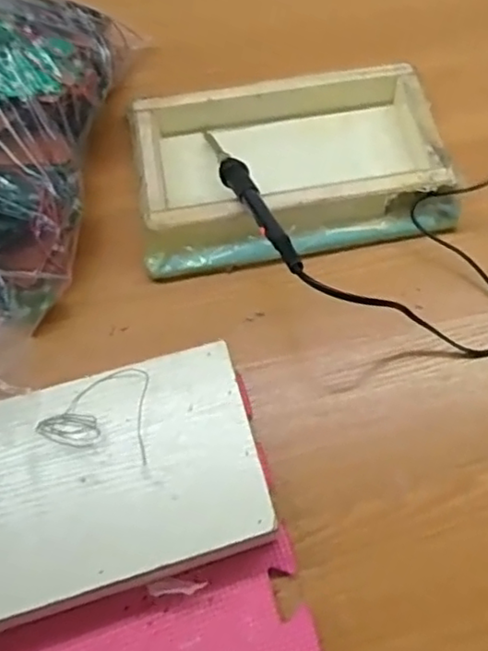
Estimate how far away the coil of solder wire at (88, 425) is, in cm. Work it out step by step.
Opposite edges: (34, 428), (142, 427)
Actual size ≈ 7.0 cm
Size in the image = √((142 - 34)² + (428 - 427)²) = 108 px
Focal length ≈ 640 px
Distance from the camera = focal length · actual size / size in the image = 640 · 7.0 / 108 = 41.5 cm
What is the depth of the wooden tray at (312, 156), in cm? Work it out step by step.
Opposite edges: (140, 176), (440, 133)
Actual size ≈ 25.8 cm
Size in the image = √((440 - 140)² + (176 - 133)²) = 303 px
Distance from the camera = focal length · actual size / size in the image = 640 · 25.8 / 303 = 54.5 cm
